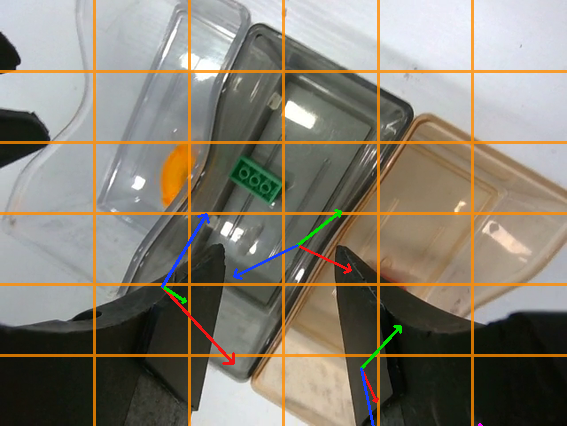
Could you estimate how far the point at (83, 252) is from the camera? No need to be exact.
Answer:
20 cm
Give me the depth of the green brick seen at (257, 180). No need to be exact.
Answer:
21 cm
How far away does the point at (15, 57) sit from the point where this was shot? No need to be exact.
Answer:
13 cm
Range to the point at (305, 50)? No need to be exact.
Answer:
15 cm
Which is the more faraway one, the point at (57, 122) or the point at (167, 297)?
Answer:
the point at (57, 122)
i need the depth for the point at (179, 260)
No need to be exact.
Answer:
24 cm
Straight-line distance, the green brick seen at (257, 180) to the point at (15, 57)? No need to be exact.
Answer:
13 cm
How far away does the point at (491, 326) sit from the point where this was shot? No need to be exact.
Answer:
4 cm
